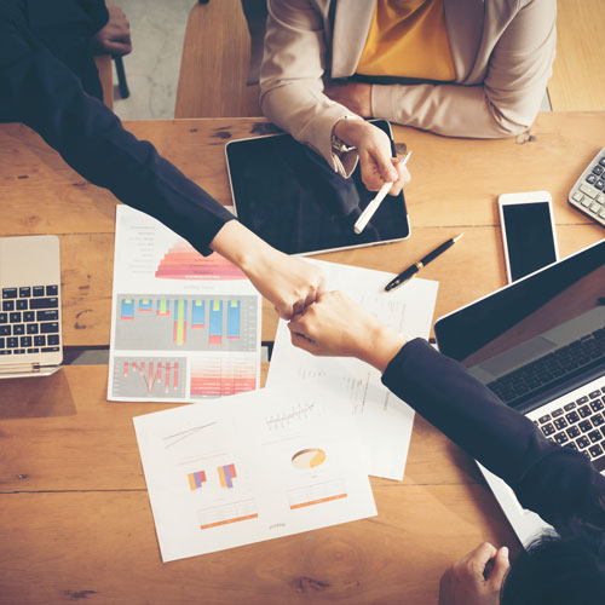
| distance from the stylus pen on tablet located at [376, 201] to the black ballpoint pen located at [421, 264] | 10.8 cm. |
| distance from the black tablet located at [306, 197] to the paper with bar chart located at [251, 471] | 38.0 cm. |
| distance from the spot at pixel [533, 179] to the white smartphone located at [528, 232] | 8.1 cm. |
